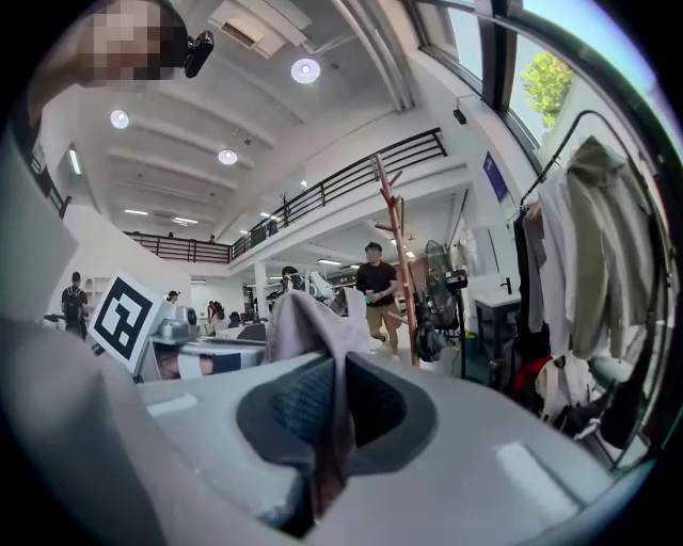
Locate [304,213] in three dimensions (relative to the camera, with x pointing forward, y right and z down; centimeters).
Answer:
(384.8, -93.4, -151.4)

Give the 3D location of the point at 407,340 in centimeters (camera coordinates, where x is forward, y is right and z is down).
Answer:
(341.1, 149.5, 153.0)

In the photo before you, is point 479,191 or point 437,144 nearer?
point 479,191

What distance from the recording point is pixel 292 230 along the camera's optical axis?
358.5 cm

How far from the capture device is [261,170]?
15.434 ft

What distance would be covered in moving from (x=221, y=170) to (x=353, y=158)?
498.2 cm

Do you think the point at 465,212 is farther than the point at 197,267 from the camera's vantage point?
No

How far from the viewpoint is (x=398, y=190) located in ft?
7.75

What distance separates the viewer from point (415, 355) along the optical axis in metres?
0.56

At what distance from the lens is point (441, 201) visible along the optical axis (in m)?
2.85

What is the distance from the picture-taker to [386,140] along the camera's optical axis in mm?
2731

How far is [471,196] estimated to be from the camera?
2.04 meters

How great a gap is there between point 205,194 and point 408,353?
28.260 ft

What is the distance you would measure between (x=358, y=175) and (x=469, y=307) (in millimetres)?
3087

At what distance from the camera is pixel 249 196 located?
203.52 inches

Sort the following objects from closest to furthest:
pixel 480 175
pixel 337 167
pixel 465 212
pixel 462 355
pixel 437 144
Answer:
1. pixel 462 355
2. pixel 480 175
3. pixel 437 144
4. pixel 465 212
5. pixel 337 167

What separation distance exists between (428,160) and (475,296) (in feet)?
7.75

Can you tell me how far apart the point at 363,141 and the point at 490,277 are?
12.047ft

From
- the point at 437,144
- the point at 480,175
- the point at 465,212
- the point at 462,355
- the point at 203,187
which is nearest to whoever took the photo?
the point at 462,355

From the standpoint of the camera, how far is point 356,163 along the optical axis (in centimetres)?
299.9

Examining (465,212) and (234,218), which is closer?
(465,212)

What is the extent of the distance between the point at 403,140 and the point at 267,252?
4214mm

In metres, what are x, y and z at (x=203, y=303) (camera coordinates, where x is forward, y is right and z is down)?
(5.387, -5.695, 1.201)
